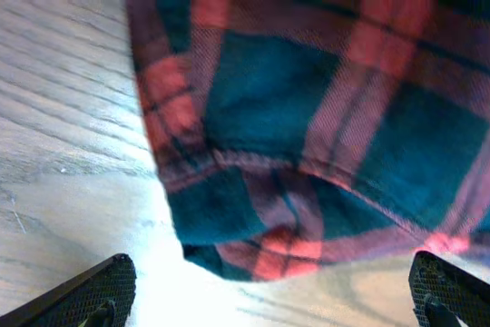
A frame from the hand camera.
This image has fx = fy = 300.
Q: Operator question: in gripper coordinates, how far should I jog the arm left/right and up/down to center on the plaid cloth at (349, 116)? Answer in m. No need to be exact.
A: 0.04 metres right and 0.04 metres up.
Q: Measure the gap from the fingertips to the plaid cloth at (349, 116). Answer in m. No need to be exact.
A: About 0.07 metres.
